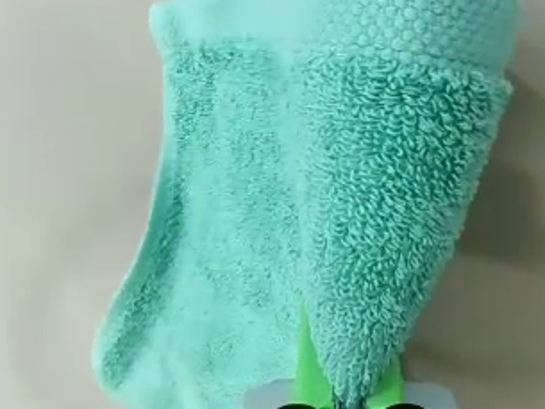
[request] Distance of the spot at pixel (2, 349) from the lens? (Unit: cm) No need to be exact. Answer in JSON.
[reply] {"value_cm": 40}
[request] please estimate depth for the spot at pixel (451, 40)
(Unit: cm) No need to be exact. Answer in JSON.
[reply] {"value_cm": 11}
[request] Is the spot at pixel (388, 206) farther from the camera than the spot at pixel (186, 133), or is it the other way around? Answer in JSON.
[reply] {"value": "spot at pixel (186, 133)"}
[request] distance camera the spot at pixel (74, 317)
(Unit: cm) No need to be exact. Answer in JSON.
[reply] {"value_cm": 34}
